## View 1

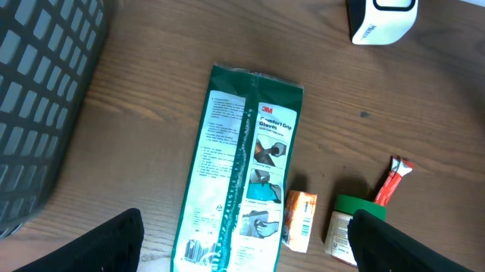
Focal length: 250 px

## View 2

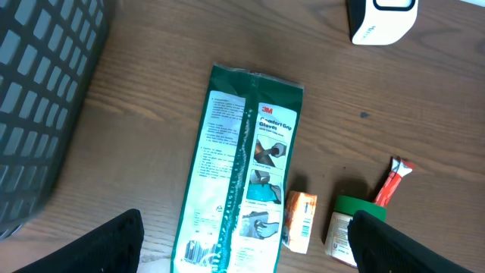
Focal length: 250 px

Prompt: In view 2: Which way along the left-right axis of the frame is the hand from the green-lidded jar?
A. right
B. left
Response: B. left

